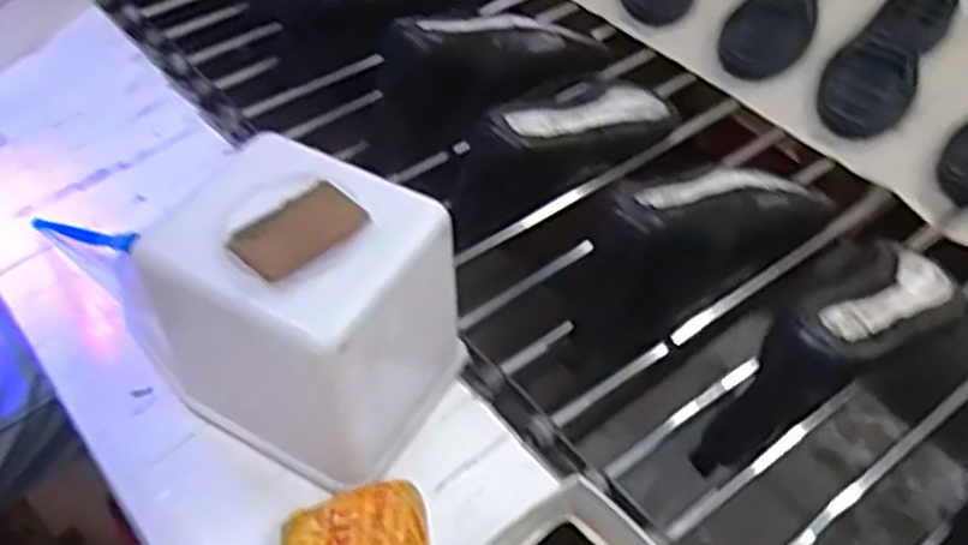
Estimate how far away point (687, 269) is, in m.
0.674
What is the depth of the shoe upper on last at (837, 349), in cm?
64.4
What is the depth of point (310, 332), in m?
0.511
